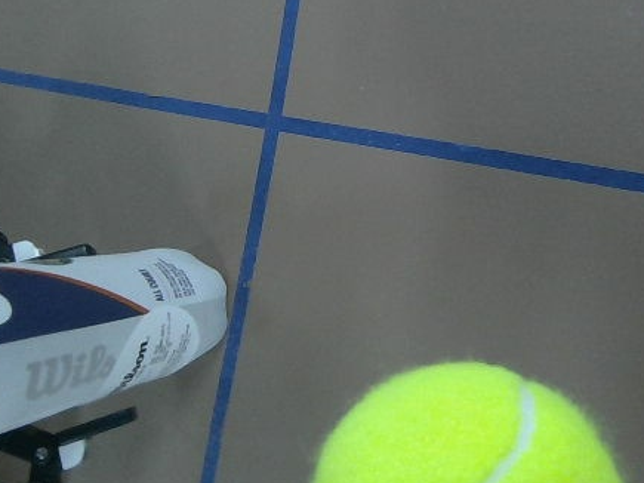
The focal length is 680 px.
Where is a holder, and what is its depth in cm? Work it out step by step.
Pixel: (64, 338)
Edge pixels: (61, 259), (83, 404)
Apparent size = √((83 − 61)² + (404 − 259)²) = 147 px
Physical size ≈ 6.9 cm
Depth = focal length × physical size / apparent size = 680 × 6.9 / 147 = 31.9 cm
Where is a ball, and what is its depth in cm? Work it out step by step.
Pixel: (471, 442)
Edge pixels: (327, 438), (600, 438)
Apparent size = 600 − 327 = 273 px
Physical size ≈ 6.1 cm
Depth = focal length × physical size / apparent size = 680 × 6.1 / 273 = 15.2 cm
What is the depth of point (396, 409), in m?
0.148
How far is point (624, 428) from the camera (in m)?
0.357
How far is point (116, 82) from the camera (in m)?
0.473
